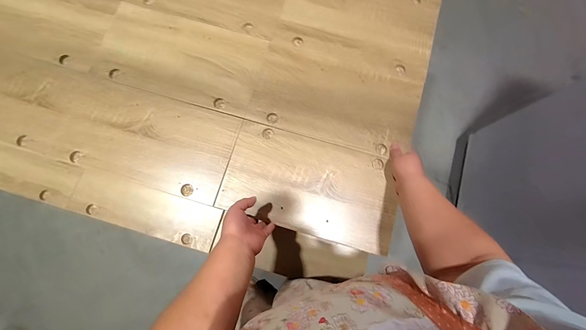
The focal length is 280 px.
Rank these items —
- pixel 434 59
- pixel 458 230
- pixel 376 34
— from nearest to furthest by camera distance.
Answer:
pixel 458 230
pixel 376 34
pixel 434 59

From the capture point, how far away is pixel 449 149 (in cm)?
133.2

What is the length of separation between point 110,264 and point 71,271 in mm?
170

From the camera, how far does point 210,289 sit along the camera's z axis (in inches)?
13.68

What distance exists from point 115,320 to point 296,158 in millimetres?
1168

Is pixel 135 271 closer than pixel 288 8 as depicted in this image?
No

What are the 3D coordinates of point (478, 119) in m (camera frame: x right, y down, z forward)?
(0.907, -0.221, 1.360)

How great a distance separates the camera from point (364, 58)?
0.633 meters

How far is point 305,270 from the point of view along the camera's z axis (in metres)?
0.659

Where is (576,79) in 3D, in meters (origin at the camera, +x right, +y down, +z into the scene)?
(1.388, -0.418, 1.365)

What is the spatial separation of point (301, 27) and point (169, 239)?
1.934 feet

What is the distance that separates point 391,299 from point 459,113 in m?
1.383

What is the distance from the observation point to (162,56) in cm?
62.2

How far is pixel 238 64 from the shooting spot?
625mm

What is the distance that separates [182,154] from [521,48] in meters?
1.932

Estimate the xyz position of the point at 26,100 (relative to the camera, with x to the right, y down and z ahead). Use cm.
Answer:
(-57.4, -13.8, 60.1)

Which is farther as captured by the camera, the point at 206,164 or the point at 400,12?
the point at 400,12

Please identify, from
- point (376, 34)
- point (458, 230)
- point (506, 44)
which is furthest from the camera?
point (506, 44)

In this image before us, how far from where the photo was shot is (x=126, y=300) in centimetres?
119.0

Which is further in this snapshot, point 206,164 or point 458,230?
point 206,164

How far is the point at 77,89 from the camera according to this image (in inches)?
23.97

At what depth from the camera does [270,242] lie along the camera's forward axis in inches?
26.45

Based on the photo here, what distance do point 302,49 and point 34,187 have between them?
0.730 meters
